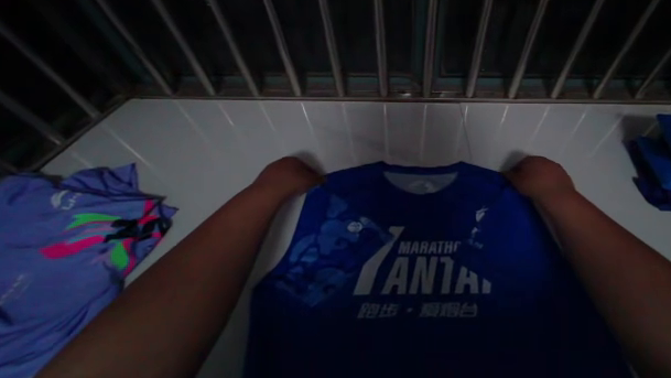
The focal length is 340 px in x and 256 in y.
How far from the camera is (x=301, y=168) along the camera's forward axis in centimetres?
58.7

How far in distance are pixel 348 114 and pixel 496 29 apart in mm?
473

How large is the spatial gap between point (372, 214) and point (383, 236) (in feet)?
0.16

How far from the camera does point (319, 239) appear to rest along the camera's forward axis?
0.58 meters

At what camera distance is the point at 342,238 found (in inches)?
22.68

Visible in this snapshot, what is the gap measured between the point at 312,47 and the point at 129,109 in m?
0.46

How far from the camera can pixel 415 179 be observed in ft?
2.03

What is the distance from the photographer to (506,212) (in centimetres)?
55.3

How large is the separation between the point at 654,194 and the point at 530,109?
14.43 inches

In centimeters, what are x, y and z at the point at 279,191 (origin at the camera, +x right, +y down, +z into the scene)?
(-7.1, 0.0, 51.7)

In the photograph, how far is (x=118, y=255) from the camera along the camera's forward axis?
610 mm

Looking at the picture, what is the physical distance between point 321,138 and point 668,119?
0.80 metres

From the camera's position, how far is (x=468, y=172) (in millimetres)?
613

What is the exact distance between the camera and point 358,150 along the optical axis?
40.22 inches

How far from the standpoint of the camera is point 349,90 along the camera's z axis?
0.80 m

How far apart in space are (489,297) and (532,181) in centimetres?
20.6

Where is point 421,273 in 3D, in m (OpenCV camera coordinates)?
(0.122, 0.147, 0.526)

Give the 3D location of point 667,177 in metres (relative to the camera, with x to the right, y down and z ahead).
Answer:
(0.542, -0.007, 0.487)
